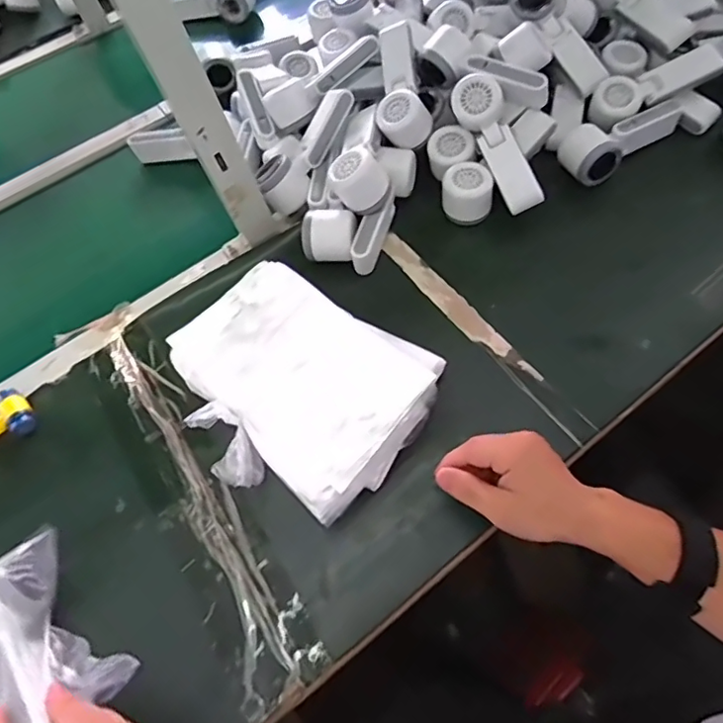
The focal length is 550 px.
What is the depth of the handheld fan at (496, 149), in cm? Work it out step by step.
Opposite edges: (466, 75), (521, 213)
Physical size: about 17.5 cm
Size in pixels = sqrt((521 - 466)^2 + (213 - 75)^2) = 149 px
Depth = focal length * physical size / size in pixels = 550 * 17.5 / 149 = 64.6 cm
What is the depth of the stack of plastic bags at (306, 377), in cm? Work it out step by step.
Opposite edges: (167, 338), (389, 471)
Physical size: about 24.9 cm
Size in pixels = sqrt((389 - 167)^2 + (471 - 338)^2) = 259 px
Depth = focal length * physical size / size in pixels = 550 * 24.9 / 259 = 52.9 cm
